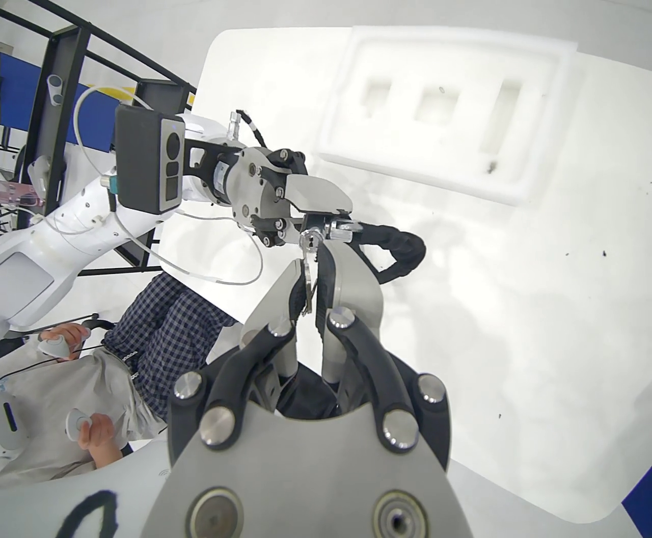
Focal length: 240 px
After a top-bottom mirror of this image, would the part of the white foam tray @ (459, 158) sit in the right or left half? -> right
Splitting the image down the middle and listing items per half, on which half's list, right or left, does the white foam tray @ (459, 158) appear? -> right
